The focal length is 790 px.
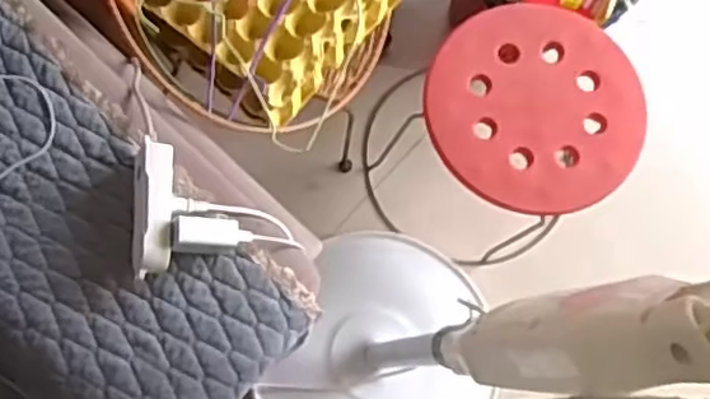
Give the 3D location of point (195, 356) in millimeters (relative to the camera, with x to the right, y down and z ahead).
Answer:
(-166, 163, 807)

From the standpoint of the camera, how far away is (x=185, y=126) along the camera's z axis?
0.988m

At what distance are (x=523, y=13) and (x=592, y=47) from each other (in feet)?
0.368

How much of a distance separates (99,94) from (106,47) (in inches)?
8.45

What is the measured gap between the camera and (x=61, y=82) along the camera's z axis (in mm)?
833

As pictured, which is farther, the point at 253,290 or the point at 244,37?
the point at 244,37

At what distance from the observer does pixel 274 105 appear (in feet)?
3.505

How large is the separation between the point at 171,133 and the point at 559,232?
2.671ft

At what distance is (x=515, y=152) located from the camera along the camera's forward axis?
1182 millimetres

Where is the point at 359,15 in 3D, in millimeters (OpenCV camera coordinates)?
(3, -264, 1160)

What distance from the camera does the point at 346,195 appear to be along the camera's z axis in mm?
1454

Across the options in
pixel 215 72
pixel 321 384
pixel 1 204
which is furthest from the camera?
pixel 321 384

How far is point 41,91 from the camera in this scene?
32.61 inches

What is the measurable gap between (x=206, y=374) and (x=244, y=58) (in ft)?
1.479

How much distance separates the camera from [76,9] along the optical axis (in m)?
1.066

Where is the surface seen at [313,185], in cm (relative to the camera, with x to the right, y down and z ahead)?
(-7.8, -2.6, 145.4)

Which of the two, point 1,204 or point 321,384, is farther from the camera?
point 321,384

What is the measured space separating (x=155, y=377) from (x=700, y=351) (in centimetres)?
52.0

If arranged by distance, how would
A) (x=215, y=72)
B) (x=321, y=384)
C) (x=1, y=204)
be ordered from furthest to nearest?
(x=321, y=384) → (x=215, y=72) → (x=1, y=204)

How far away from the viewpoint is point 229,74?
1.065m

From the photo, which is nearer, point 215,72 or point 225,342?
point 225,342

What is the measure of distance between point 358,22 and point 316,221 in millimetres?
429

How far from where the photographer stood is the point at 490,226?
4.707 ft
